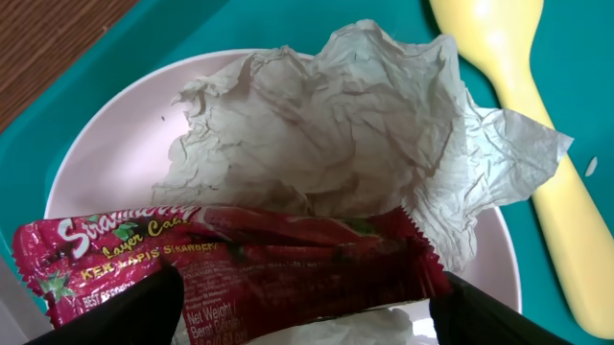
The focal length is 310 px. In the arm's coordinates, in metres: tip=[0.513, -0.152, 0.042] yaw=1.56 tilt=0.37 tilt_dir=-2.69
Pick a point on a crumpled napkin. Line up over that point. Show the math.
Crumpled napkin: pixel (336, 126)
Where the gripper would land: (304, 283)
Gap right in the picture ~ 0.006 m
Gap up in the picture ~ 0.047 m
Picture right, in the arm's axes = (cos(yaw), sin(yaw)) = (cos(1.56), sin(1.56)) = (0.011, 1.000)
Picture up, in the arm's axes = (-sin(yaw), cos(yaw)) = (-1.000, 0.011)
Move = gap right * picture right + gap up * picture up = 0.006 * (0.011, 1.000) + 0.047 * (-1.000, 0.011) = (-0.047, 0.007) m
New position = tip + move = (0.513, -0.152) + (-0.047, 0.007) = (0.466, -0.145) m
Length of the move = sqrt((-0.047)**2 + 0.007**2) = 0.048 m
Lined up before the move (within 0.02 m)? 0.048 >= 0.02, so no
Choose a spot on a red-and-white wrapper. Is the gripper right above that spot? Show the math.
Red-and-white wrapper: pixel (241, 259)
Where the gripper would land: (304, 283)
Gap right in the picture ~ -0.020 m
Gap up in the picture ~ 0.006 m
Picture right, in the arm's axes = (cos(yaw), sin(yaw)) = (cos(1.56), sin(1.56)) = (0.011, 1.000)
Picture up, in the arm's axes = (-sin(yaw), cos(yaw)) = (-1.000, 0.011)
Move = gap right * picture right + gap up * picture up = -0.020 * (0.011, 1.000) + 0.006 * (-1.000, 0.011) = (-0.006, -0.020) m
New position = tip + move = (0.513, -0.152) + (-0.006, -0.020) = (0.507, -0.172) m
Length of the move = sqrt((-0.006)**2 + (-0.020)**2) = 0.021 m
Lined up (within 0.02 m)? 0.021 >= 0.02, so no
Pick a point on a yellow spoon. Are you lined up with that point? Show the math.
Yellow spoon: pixel (564, 218)
Where the gripper would land: (304, 283)
Gap right in the picture ~ 0.089 m
Gap up in the picture ~ 0.016 m
Picture right, in the arm's axes = (cos(yaw), sin(yaw)) = (cos(1.56), sin(1.56)) = (0.011, 1.000)
Picture up, in the arm's axes = (-sin(yaw), cos(yaw)) = (-1.000, 0.011)
Move = gap right * picture right + gap up * picture up = 0.089 * (0.011, 1.000) + 0.016 * (-1.000, 0.011) = (-0.015, 0.089) m
New position = tip + move = (0.513, -0.152) + (-0.015, 0.089) = (0.498, -0.063) m
Length of the move = sqrt((-0.015)**2 + 0.089**2) = 0.090 m
Lined up (within 0.02 m)? 0.090 >= 0.02, so no
